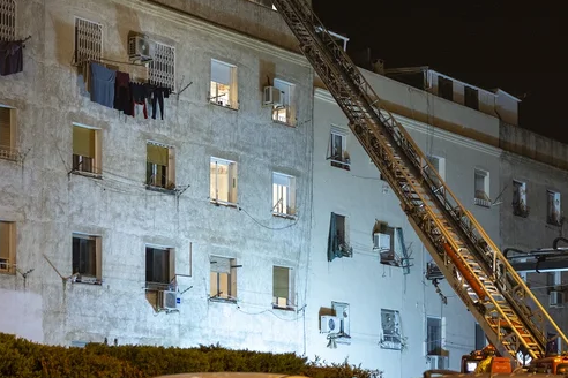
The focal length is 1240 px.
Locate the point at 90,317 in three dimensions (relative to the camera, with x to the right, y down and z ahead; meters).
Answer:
(-4.63, 3.08, 29.81)

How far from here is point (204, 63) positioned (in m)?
33.9

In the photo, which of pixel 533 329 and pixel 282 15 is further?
pixel 282 15

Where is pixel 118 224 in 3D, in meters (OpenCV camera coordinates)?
(-4.12, 0.88, 30.93)

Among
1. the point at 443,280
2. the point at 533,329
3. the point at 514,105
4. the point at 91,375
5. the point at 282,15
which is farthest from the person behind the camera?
the point at 514,105

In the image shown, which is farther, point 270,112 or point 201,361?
point 270,112

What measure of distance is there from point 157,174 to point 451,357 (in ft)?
50.8

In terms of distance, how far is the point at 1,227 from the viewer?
2829 cm

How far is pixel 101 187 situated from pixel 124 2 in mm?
4827

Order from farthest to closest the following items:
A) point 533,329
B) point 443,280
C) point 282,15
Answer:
point 443,280
point 282,15
point 533,329

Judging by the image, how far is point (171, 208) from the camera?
3246cm

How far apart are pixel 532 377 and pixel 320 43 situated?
70.9 ft

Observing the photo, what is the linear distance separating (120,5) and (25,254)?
7053mm

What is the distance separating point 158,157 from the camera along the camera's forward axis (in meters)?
32.5

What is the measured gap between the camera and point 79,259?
30082mm

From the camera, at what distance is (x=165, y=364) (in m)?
24.1

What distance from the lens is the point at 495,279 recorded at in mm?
28722

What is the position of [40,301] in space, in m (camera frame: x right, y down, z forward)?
(-5.60, 2.59, 28.67)

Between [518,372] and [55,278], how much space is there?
17194 millimetres

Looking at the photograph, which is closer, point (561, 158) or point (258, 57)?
point (258, 57)

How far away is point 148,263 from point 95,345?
8465 millimetres

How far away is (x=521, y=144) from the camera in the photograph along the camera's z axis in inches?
1922

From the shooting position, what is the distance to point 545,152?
50.4 m
